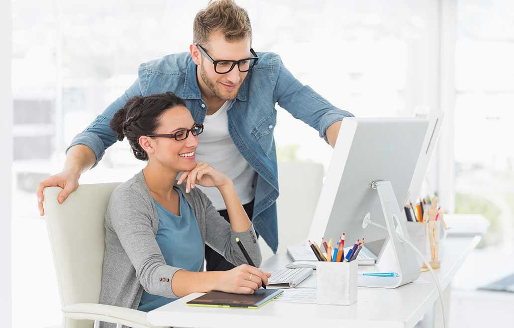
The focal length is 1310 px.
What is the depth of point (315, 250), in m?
3.031
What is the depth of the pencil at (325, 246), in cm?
306.3
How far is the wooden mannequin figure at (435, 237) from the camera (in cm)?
346.6
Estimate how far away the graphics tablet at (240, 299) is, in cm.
303.2
